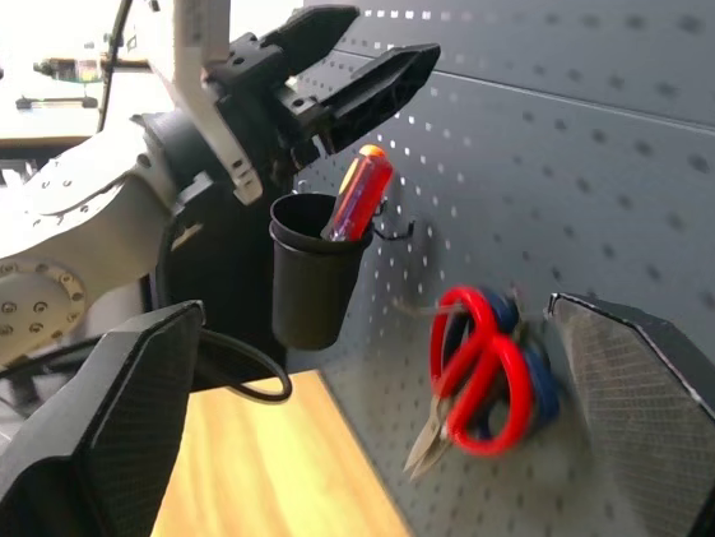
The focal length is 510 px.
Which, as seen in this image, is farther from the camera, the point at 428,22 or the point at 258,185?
the point at 428,22

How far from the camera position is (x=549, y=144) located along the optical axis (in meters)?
0.271

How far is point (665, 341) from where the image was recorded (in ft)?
0.258

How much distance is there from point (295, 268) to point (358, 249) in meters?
0.055

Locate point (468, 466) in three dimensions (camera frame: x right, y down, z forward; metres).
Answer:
(0.079, 0.141, 0.358)

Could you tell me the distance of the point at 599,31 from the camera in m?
0.235

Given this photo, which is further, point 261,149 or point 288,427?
point 288,427

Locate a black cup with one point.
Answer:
[312,282]

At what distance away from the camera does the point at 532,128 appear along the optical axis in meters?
0.281

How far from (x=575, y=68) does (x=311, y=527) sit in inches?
16.11

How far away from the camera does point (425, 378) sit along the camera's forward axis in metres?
0.414

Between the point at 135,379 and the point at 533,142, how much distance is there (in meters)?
0.261

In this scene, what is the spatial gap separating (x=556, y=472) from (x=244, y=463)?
0.336 metres

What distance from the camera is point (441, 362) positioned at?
0.346 m

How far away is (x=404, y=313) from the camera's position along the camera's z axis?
434 mm

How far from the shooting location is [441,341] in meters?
0.347

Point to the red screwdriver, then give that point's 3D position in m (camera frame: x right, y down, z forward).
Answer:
[357, 193], at (0.000, -0.059, 0.398)

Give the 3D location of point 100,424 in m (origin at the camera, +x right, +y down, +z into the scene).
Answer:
(-0.033, 0.020, 0.062)

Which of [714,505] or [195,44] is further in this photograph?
[195,44]
